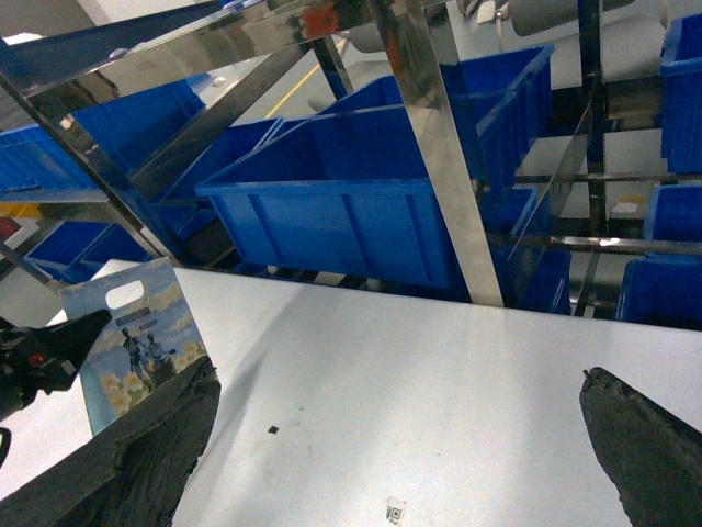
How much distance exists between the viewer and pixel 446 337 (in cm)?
49.0

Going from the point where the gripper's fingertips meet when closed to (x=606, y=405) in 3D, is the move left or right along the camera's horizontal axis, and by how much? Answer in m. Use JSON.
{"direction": "right", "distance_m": 0.043}

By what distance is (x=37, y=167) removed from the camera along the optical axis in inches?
36.26

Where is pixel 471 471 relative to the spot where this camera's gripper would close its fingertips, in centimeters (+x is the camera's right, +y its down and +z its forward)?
(8.9, 15.0, 28.3)

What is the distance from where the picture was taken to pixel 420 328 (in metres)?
0.513

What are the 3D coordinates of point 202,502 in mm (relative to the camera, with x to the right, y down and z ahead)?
(-167, 241, 462)

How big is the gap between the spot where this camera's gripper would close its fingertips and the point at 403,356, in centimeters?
40.3

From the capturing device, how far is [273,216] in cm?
70.9

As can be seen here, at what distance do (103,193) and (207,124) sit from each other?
26.2cm

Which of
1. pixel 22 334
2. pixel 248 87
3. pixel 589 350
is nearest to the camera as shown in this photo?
pixel 22 334

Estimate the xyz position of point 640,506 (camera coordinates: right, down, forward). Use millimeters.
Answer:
(53, 44, 82)

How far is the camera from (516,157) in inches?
31.31

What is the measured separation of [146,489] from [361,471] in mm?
384

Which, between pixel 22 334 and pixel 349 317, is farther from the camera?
pixel 349 317

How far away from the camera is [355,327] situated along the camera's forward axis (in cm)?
55.5

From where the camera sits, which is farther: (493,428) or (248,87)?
(248,87)

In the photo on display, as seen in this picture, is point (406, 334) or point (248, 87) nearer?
point (406, 334)

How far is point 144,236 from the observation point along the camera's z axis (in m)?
0.845

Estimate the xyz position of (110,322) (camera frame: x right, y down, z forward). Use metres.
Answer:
(-0.249, 0.047, 0.433)

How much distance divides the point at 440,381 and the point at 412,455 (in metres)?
0.080

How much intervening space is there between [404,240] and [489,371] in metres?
0.217

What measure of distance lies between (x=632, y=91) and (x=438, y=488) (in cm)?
96.9

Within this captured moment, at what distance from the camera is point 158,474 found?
0.250ft

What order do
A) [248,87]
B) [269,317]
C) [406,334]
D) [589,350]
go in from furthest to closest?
[248,87] > [269,317] > [406,334] > [589,350]

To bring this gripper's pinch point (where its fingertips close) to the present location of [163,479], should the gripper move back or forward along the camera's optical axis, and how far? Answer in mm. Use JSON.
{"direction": "back", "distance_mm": 23}

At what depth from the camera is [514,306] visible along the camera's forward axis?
496 mm

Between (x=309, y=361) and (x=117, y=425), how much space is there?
480 millimetres
